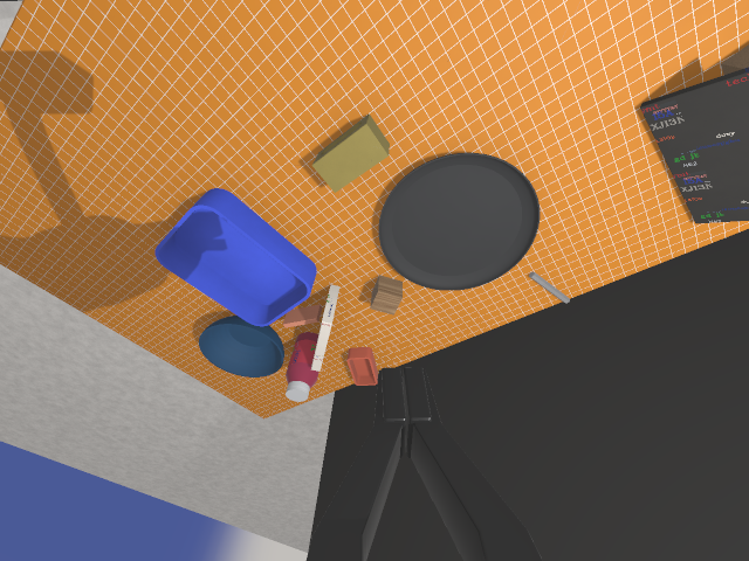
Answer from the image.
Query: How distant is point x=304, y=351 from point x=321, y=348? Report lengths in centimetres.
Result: 6.8 cm
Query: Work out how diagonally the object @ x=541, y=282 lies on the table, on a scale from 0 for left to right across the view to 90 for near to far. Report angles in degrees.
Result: 36 deg
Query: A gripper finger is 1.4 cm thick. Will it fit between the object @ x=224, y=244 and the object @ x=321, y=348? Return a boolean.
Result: True
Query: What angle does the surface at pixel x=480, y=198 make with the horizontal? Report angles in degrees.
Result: 0 deg
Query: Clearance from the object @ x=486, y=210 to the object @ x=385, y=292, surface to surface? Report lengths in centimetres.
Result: 1.6 cm
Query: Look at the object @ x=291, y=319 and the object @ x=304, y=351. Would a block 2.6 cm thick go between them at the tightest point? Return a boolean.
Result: True
